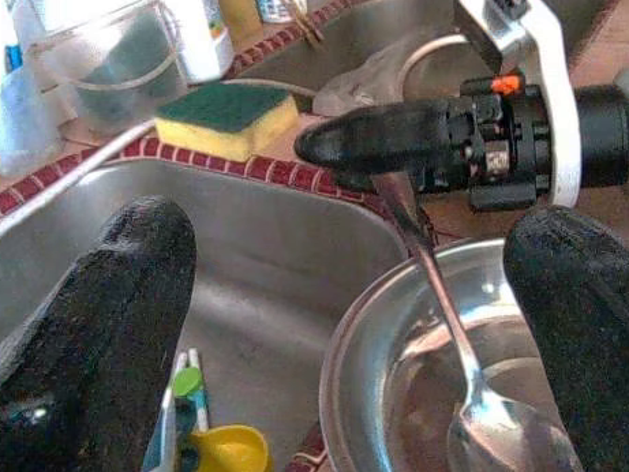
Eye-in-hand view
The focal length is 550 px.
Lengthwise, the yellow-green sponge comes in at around 10.7 centimetres.
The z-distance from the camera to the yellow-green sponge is 40.2 centimetres.
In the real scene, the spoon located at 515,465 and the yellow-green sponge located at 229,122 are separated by 29.2 centimetres, point to point.
